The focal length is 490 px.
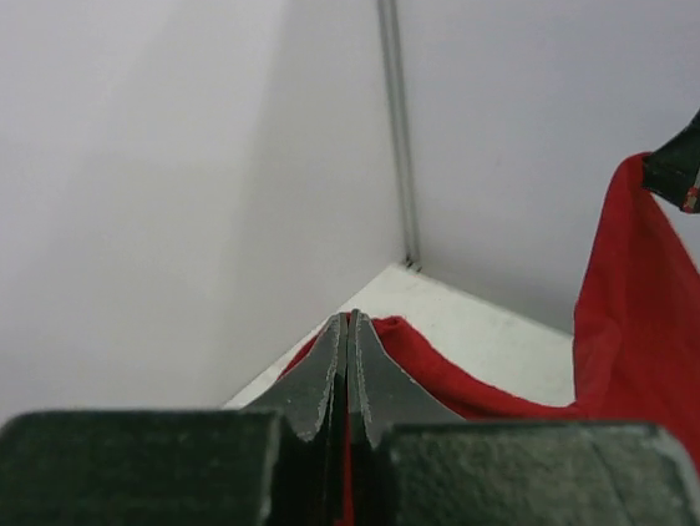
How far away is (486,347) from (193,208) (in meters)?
0.56

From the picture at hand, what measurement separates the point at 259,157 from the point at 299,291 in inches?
11.02

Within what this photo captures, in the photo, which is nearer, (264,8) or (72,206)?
(72,206)

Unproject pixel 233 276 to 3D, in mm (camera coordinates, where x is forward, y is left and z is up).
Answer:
(805, 192, -21)

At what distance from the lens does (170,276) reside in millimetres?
719

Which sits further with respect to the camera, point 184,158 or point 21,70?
point 184,158

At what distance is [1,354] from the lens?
587mm

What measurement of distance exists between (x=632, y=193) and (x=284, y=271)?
0.60m

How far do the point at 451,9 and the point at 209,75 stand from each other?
0.42 meters

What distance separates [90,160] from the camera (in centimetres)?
58.6

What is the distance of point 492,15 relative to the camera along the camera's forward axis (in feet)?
2.47

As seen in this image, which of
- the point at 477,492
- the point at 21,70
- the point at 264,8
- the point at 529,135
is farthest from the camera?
the point at 529,135

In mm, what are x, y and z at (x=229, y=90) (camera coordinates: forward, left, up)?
(689, 170, 244)

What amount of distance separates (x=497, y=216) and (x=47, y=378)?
79.8 centimetres

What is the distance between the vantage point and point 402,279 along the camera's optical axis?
1.07 meters

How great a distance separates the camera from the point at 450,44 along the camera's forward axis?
0.83 m

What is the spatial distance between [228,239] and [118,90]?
270 millimetres

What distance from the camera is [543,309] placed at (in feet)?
3.28

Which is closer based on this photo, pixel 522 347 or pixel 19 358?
pixel 19 358

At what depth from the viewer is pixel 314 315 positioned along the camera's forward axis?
98.9 centimetres

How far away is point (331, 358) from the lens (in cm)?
10.4

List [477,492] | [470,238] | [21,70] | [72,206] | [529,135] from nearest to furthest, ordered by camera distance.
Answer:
1. [477,492]
2. [21,70]
3. [72,206]
4. [529,135]
5. [470,238]

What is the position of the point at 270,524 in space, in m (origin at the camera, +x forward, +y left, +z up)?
(0.037, 0.006, -0.020)
